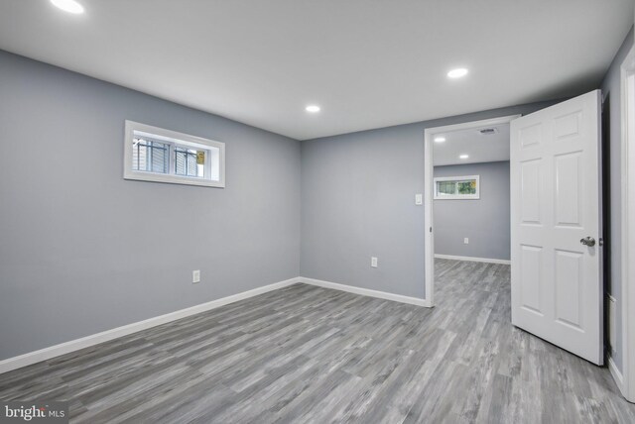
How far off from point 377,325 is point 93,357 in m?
2.50

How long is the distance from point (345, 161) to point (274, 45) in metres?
2.50

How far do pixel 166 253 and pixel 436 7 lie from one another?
3.06 m

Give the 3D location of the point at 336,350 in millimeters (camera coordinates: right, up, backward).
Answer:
(164, -1171, -2473)

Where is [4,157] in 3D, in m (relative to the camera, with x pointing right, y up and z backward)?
(-2.25, 0.40, -2.10)

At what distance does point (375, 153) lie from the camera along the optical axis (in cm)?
411

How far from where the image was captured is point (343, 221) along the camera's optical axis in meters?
4.40

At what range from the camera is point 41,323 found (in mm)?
2246

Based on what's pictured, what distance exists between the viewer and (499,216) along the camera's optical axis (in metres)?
6.53

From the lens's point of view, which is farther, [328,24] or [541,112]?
[541,112]

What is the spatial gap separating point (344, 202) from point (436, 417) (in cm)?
304

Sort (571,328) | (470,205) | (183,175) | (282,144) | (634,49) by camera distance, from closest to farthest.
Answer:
1. (634,49)
2. (571,328)
3. (183,175)
4. (282,144)
5. (470,205)

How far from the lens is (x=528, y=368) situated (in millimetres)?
2205

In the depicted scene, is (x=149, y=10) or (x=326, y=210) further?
(x=326, y=210)

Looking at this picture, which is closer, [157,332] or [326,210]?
[157,332]

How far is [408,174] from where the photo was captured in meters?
3.81

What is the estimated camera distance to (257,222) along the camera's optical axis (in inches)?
161

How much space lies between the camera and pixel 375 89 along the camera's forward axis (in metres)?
2.76

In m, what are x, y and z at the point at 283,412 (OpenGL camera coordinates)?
(-0.20, -1.17, -1.70)

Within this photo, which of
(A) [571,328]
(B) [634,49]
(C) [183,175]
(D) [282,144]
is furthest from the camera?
(D) [282,144]

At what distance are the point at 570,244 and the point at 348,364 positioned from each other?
6.82 feet

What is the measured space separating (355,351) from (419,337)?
2.27ft

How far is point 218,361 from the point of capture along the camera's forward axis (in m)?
2.28
